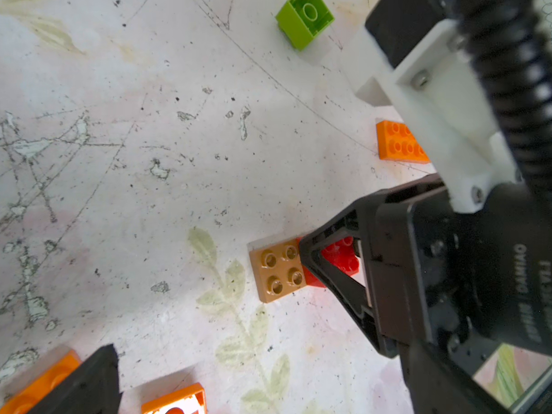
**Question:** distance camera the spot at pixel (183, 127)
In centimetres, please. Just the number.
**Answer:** 19

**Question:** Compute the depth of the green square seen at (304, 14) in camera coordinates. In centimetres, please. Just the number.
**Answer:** 22

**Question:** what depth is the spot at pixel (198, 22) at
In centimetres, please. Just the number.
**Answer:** 20

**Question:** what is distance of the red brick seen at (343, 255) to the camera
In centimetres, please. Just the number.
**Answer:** 20

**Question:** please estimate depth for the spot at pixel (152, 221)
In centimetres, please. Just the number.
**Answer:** 18

